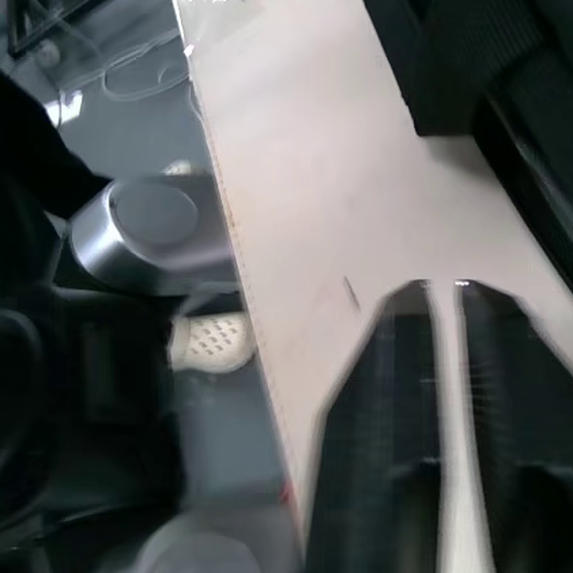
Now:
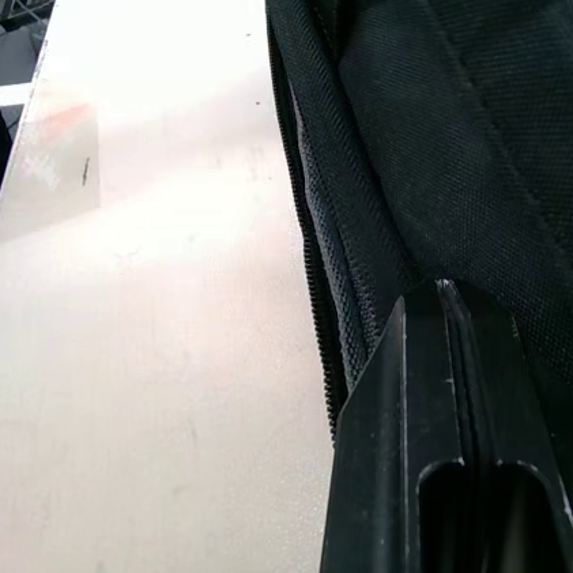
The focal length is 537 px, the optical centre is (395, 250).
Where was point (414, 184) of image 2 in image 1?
out of view
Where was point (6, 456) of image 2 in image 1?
[273, 165]
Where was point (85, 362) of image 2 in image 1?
[304, 100]
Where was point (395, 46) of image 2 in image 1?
out of view
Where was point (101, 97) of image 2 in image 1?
out of view
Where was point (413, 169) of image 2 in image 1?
out of view
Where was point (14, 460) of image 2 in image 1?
[280, 165]
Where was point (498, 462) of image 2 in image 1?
on the gripper
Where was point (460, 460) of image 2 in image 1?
on the gripper
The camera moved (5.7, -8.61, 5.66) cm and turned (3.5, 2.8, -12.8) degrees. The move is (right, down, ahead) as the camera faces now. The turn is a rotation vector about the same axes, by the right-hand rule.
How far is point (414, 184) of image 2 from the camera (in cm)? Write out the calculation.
Same point in image 1: out of view, so can't triangulate
Depth ≈ 10.9 cm
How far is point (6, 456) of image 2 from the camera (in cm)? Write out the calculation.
Same point in image 1: (273, 165)
Lens distortion: too large to triangulate
Depth ≈ 14.4 cm
